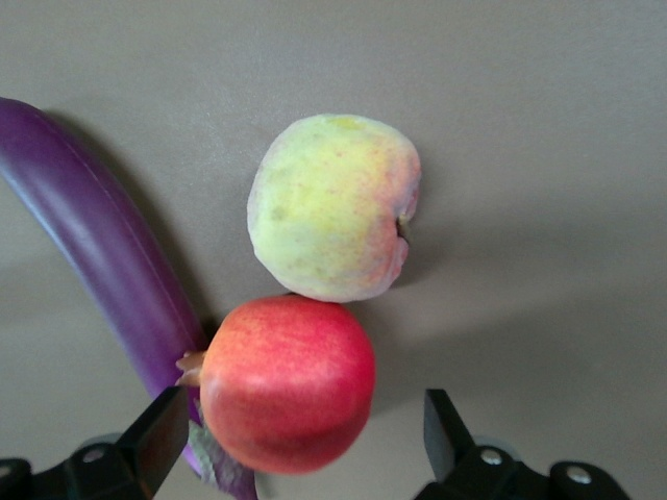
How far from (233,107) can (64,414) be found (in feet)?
0.681

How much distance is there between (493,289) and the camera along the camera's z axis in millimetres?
205

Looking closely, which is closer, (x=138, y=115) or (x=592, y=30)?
(x=592, y=30)

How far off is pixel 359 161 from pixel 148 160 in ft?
0.443

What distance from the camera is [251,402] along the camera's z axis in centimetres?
14.9

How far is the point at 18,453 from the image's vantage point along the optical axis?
9.77 inches

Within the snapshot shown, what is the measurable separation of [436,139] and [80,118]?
18.7 cm

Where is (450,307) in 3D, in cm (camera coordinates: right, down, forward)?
(5.9, 2.9, 20.9)

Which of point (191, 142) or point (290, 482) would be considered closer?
point (191, 142)

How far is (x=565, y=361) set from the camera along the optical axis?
20.7 centimetres

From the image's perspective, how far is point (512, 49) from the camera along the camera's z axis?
189 mm

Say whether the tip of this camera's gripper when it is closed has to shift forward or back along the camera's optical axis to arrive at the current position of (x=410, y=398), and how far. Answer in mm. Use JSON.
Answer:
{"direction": "forward", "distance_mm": 54}

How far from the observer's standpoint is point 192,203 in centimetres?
21.5

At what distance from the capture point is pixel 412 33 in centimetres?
19.3

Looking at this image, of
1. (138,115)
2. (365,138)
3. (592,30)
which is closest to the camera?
(365,138)

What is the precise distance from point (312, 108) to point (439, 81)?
0.063m

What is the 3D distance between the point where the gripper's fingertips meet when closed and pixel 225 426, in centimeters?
3.4

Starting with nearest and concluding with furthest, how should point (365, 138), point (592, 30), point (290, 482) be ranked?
point (365, 138), point (592, 30), point (290, 482)

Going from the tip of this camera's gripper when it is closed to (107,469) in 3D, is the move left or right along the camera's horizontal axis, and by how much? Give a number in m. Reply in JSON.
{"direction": "left", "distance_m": 0.047}

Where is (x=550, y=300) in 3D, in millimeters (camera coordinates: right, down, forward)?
(109, 25, 203)

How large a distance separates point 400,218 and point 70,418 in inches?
9.28

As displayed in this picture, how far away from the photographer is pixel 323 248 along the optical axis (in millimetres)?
135

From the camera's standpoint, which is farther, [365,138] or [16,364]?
[16,364]

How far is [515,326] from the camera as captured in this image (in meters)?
0.207

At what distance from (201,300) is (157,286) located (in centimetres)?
3.3

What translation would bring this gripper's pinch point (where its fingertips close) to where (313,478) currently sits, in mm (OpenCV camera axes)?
(-2, 71, 67)

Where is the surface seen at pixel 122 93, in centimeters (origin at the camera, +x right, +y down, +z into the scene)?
(-11.2, -8.3, 21.0)
